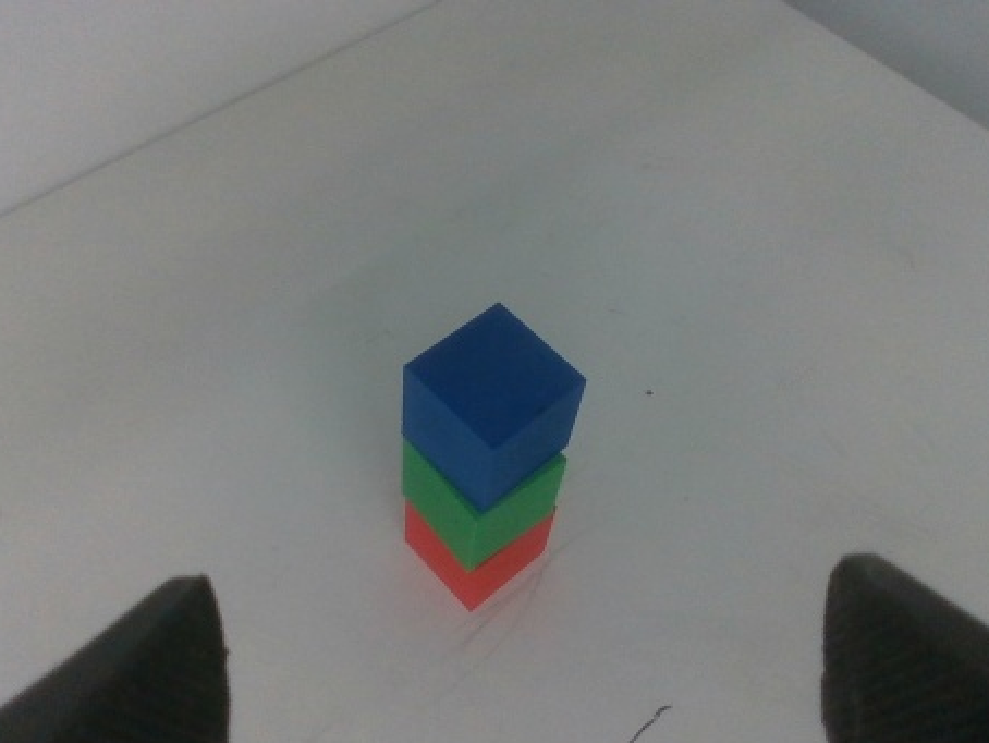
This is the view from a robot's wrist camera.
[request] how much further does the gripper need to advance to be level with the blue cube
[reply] 23.2 cm
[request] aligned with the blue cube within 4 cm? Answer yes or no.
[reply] no
